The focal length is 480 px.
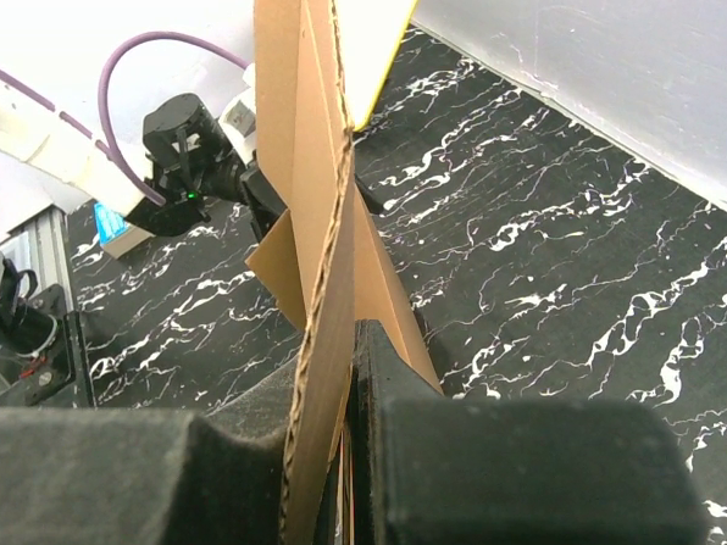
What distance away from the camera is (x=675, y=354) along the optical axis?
416 millimetres

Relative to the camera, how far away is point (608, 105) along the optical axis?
569 mm

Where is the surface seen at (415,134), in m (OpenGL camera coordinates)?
(0.074, 0.196, -0.683)

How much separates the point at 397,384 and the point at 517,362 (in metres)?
0.400

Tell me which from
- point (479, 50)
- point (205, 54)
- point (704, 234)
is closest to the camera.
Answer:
point (704, 234)

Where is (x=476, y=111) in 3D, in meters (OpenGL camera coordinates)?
(0.159, 0.227, -0.671)

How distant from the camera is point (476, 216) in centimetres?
57.0

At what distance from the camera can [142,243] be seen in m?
0.746

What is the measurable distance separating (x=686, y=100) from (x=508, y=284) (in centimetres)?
25.8

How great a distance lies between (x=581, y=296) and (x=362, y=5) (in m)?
0.514

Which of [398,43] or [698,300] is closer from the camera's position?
[698,300]

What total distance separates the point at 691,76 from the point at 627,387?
309 mm

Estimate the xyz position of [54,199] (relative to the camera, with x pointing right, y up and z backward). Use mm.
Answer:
(-562, 133, -878)

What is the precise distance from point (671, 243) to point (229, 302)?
1.670 ft

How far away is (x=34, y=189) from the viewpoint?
853mm

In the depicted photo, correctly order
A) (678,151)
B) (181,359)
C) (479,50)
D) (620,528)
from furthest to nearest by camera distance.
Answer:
(479,50), (181,359), (678,151), (620,528)

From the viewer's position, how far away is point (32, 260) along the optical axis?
81.9cm

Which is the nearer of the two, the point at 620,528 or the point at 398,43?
the point at 620,528

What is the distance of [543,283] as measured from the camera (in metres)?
0.495

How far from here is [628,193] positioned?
0.521 m

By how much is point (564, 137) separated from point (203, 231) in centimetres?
51.6

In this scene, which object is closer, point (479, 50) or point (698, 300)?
point (698, 300)

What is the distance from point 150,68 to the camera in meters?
0.806
